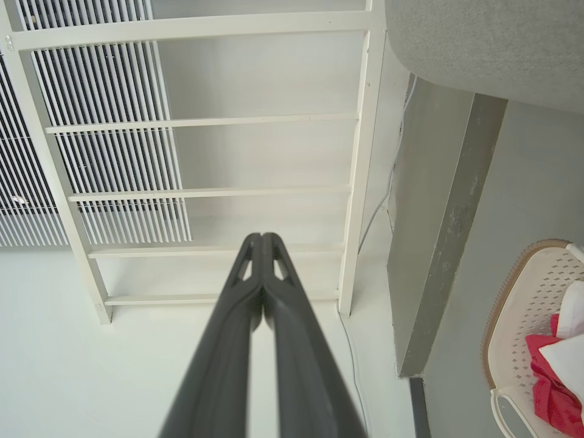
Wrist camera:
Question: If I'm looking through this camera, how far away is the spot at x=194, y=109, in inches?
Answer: 38.1

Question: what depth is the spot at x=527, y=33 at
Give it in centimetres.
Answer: 20.7

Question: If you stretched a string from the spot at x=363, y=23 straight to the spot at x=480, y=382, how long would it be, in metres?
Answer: 0.887

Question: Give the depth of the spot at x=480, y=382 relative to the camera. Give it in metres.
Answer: 0.759

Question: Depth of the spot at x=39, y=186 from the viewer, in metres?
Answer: 0.977

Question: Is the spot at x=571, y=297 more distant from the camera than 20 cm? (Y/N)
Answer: Y

